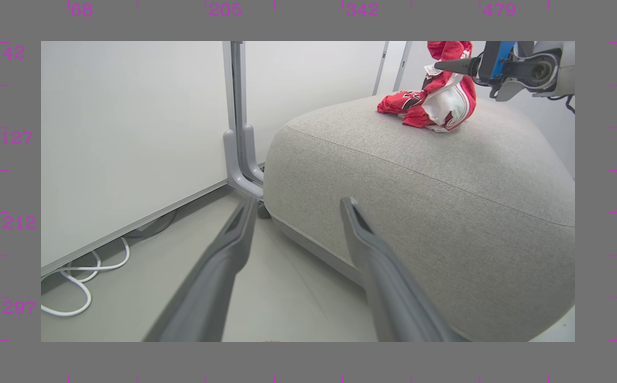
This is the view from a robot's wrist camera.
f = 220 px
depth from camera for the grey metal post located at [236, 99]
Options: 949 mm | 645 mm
645 mm
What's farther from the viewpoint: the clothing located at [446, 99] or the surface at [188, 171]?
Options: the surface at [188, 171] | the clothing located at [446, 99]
the surface at [188, 171]
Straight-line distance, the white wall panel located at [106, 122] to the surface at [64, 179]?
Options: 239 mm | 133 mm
133 mm
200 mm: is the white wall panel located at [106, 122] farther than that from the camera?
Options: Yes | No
Yes
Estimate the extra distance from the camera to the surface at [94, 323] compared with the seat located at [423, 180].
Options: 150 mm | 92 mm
92 mm
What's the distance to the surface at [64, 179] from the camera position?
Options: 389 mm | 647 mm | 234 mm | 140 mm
389 mm
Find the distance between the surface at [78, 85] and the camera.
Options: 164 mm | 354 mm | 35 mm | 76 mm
354 mm
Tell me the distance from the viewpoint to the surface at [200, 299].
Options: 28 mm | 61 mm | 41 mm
61 mm
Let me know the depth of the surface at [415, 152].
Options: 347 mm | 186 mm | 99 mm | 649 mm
347 mm
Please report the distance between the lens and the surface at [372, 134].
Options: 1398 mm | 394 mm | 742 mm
394 mm
